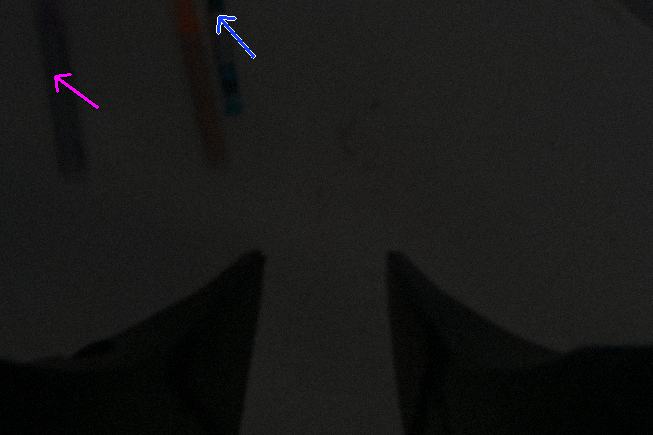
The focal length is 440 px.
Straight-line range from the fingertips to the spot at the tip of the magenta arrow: 18.2cm.
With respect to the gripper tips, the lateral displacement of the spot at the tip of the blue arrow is 6.7cm to the left.
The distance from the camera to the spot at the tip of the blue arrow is 25.1cm.
